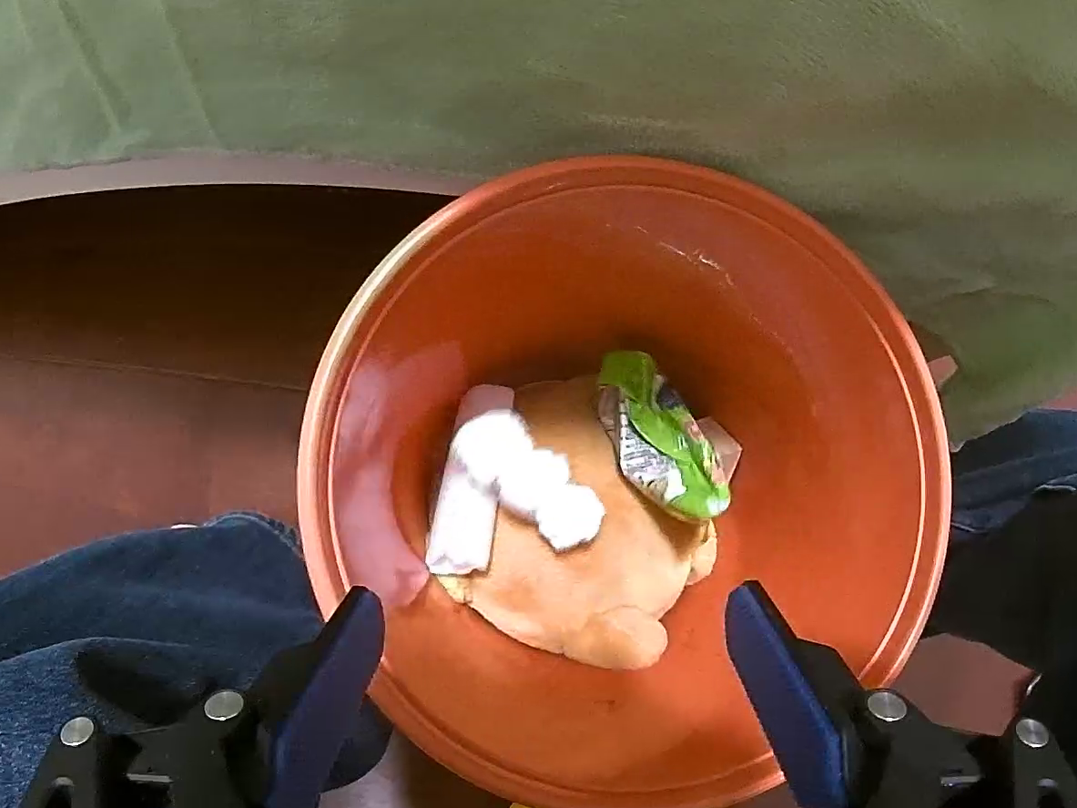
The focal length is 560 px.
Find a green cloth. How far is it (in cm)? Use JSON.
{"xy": [554, 17], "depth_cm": 12.1}
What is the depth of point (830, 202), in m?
0.184
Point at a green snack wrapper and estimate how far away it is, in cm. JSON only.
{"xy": [659, 441], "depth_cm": 31.0}
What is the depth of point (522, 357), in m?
0.321
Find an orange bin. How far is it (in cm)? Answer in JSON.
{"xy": [818, 373], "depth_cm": 24.8}
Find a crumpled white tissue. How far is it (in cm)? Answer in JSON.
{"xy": [532, 477], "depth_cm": 30.9}
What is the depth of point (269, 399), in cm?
42.4
